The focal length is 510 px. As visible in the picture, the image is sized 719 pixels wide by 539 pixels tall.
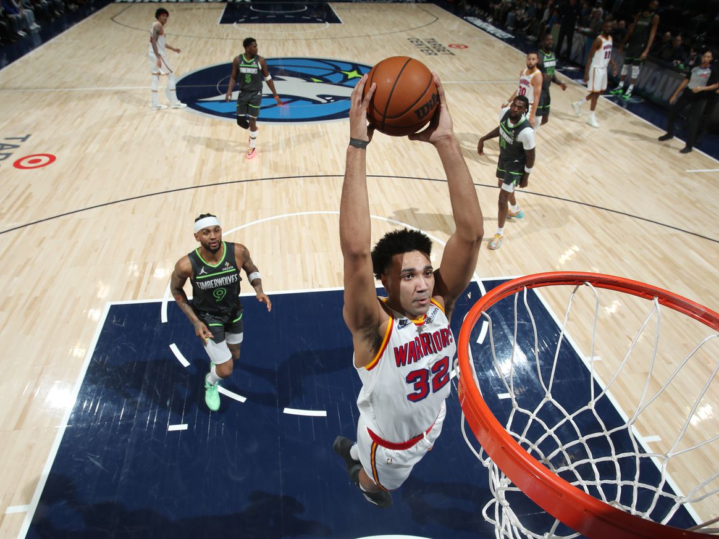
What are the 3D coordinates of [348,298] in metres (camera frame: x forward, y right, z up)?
(2.08, -0.05, -0.12)

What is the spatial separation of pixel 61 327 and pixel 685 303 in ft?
17.2

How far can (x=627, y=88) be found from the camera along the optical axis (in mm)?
12225

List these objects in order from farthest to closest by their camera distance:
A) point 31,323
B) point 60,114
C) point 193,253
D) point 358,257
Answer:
point 60,114 > point 31,323 > point 193,253 > point 358,257

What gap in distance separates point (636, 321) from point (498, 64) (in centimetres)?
1078

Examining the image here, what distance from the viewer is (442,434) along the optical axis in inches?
160

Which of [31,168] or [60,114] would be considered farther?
[60,114]

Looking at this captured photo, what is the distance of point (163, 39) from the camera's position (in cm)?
962

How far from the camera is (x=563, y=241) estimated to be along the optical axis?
651 cm

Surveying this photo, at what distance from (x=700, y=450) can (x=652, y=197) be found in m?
4.76

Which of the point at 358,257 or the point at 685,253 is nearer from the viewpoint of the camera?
the point at 358,257

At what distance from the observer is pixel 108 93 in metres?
11.1

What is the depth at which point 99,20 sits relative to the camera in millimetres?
17505

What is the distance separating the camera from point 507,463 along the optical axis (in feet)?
6.46

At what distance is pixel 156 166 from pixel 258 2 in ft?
53.3

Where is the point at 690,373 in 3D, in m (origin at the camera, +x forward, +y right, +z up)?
(4.67, 3.08, -0.97)

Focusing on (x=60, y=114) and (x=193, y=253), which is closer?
(x=193, y=253)

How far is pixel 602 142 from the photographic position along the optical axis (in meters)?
9.48

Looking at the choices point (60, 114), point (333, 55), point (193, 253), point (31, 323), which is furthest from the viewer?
point (333, 55)

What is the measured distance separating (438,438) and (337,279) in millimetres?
2277

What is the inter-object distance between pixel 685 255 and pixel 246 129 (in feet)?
24.3

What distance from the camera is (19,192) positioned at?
7.31m

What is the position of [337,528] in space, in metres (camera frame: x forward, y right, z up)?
(3.41, -0.15, -1.74)
